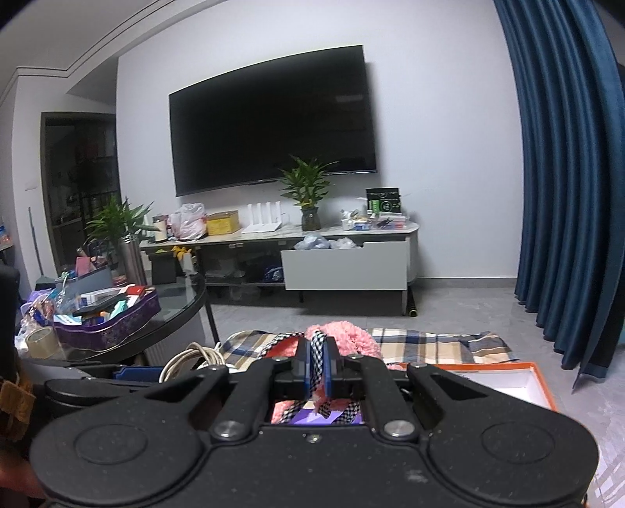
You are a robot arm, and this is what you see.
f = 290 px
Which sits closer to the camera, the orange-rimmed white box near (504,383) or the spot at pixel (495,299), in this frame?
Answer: The orange-rimmed white box near (504,383)
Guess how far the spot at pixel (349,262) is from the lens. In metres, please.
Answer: Approx. 1.414 metres
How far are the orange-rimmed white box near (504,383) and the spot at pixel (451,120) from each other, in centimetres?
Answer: Approx. 163.1 centimetres
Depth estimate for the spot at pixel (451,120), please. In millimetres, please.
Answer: Approx. 1446 millimetres
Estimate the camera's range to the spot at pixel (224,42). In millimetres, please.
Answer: Approx. 1631 millimetres
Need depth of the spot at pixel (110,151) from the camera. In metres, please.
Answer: Approx. 2.945 metres
